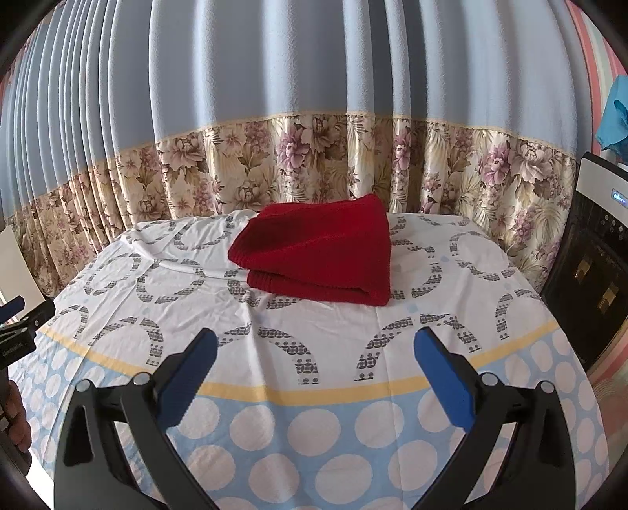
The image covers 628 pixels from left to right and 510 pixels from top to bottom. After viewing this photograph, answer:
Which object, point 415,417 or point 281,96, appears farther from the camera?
point 281,96

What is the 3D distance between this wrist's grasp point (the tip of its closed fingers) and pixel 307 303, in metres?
0.198

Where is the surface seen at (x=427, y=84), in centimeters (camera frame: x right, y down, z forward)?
(30.7, -47.0, 47.6)

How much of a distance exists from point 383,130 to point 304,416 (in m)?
0.672

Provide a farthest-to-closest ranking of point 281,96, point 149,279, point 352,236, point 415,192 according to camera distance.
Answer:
point 415,192 → point 281,96 → point 149,279 → point 352,236

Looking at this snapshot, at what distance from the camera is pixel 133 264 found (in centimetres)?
43.1

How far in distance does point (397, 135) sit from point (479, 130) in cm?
25.6

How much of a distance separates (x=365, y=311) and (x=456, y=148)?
61.9cm

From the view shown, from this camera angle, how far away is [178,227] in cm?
57.7

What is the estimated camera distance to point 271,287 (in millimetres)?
334

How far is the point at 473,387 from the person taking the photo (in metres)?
0.060

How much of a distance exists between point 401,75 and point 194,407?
759 mm

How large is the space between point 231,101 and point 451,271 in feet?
2.248

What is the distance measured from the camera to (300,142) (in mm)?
582

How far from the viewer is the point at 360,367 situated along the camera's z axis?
234 millimetres

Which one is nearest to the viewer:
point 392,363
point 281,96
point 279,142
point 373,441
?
point 373,441

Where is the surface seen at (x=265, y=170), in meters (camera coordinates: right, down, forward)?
(-0.156, -0.276, 0.716)

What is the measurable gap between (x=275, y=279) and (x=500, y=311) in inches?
13.26

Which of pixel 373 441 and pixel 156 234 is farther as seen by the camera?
pixel 156 234

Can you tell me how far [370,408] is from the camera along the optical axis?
193mm

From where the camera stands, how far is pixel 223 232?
52.5cm

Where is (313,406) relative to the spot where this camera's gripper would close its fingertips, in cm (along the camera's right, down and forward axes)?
(-0.2, 10.6, 7.0)

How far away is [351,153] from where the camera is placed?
60.2 centimetres

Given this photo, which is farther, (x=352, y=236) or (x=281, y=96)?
(x=281, y=96)

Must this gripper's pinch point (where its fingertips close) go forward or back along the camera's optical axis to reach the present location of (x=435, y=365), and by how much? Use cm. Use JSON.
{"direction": "back", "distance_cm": 4.2}

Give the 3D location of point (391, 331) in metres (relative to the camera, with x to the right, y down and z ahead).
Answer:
(0.093, 0.090, 0.272)

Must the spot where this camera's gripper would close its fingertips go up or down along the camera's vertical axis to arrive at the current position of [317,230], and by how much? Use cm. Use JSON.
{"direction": "up", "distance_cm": 7.9}
